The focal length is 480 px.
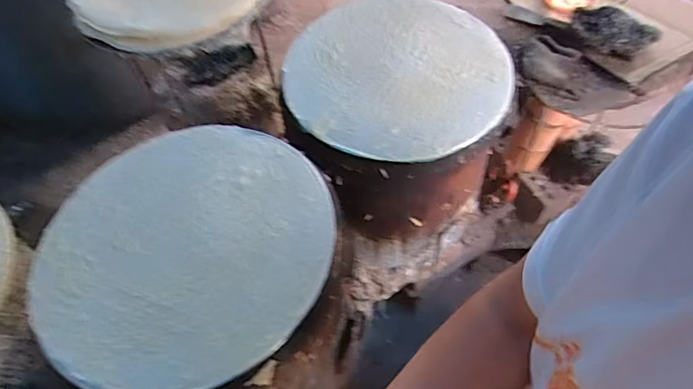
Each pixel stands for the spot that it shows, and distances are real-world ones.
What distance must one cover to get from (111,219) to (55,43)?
1429 mm

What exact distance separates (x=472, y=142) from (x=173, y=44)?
557mm

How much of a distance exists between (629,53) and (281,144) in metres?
0.706

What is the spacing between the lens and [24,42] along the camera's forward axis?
1.699 m

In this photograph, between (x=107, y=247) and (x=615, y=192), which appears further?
(x=107, y=247)

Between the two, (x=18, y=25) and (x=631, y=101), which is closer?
(x=631, y=101)

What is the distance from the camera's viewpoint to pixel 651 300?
232mm

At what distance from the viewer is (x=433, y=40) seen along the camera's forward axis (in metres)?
0.824

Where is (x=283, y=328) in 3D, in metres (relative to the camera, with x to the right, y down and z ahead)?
(-0.070, 0.148, 0.533)

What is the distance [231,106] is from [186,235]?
0.543m

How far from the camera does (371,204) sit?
2.721ft

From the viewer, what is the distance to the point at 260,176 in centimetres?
65.3

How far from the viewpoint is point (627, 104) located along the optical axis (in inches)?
34.69

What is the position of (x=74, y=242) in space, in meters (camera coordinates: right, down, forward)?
(-0.351, 0.062, 0.626)

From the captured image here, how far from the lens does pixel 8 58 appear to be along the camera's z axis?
171.6 cm

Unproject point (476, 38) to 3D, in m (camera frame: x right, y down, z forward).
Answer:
(0.226, -0.271, 0.814)

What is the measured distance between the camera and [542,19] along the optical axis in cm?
99.0

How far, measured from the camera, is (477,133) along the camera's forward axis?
71.6 centimetres

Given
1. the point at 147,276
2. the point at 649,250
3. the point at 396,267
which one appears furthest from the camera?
the point at 396,267

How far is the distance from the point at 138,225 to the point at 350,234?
430mm

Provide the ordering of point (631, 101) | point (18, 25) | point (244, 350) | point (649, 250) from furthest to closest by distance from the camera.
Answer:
point (18, 25)
point (631, 101)
point (244, 350)
point (649, 250)

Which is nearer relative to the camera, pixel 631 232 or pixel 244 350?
pixel 631 232

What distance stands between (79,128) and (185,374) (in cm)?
172.3
